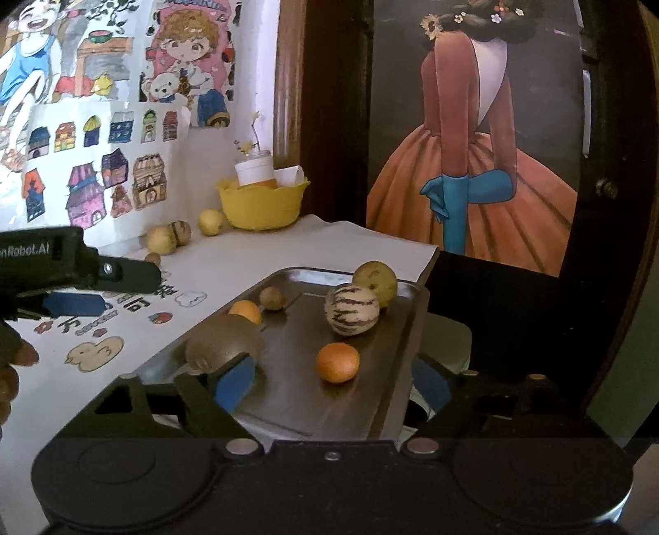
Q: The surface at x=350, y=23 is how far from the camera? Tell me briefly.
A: 667 millimeters, roughly.
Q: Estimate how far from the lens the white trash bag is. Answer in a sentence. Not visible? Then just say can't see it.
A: can't see it
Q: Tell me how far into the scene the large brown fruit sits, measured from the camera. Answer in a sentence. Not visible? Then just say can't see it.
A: The depth is 209 millimeters.
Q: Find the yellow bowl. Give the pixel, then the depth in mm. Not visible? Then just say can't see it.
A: x=263, y=206, 573 millimeters
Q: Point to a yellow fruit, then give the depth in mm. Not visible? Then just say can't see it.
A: x=161, y=240, 473 millimeters
